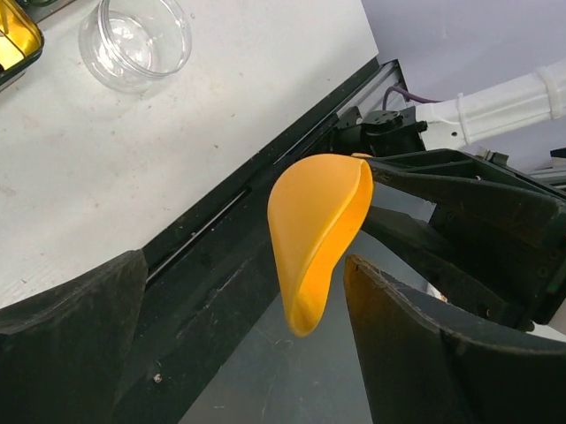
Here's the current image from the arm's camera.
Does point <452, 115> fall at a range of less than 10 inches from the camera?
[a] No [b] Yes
a
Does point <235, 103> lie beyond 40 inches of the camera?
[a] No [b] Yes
a
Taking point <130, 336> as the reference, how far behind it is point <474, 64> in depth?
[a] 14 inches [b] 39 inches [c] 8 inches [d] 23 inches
d
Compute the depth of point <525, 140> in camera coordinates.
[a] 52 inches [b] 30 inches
b
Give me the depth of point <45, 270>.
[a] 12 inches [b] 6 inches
a
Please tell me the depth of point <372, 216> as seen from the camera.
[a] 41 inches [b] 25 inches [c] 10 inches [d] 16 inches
c
